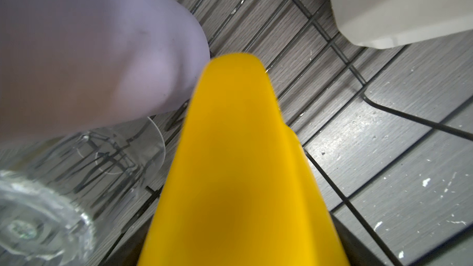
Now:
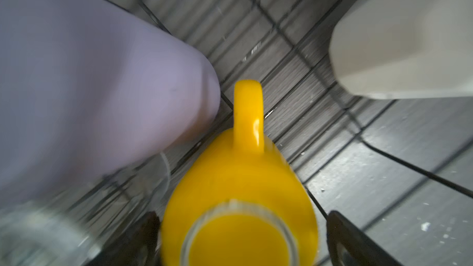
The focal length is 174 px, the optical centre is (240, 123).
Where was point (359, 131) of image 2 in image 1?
[362, 87]
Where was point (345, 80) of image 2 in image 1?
[347, 27]
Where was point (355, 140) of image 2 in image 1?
[357, 98]
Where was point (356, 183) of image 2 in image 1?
[358, 144]
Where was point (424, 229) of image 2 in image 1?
[424, 185]
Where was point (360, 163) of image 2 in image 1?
[363, 123]
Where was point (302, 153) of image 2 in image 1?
[301, 115]
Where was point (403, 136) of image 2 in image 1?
[409, 91]
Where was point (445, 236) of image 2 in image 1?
[445, 190]
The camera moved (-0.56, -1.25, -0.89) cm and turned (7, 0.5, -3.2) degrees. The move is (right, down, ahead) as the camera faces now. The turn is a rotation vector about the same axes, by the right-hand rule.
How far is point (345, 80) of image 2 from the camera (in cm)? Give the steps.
Match in image 1: (347, 27)
Lens distortion: small, but non-square pixels can throw off triangulation
Depth ≈ 15.0 cm
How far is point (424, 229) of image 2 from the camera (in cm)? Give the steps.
Match in image 1: (424, 185)
Lens distortion: small, but non-square pixels can throw off triangulation
Depth ≈ 20.9 cm
